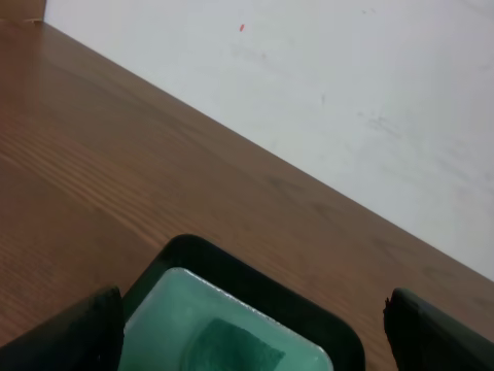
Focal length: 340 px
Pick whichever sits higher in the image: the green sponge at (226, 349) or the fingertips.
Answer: the fingertips
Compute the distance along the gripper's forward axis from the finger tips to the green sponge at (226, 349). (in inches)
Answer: 3.5 in
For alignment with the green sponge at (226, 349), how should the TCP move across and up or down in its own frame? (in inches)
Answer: left 0.8 in, down 5.3 in
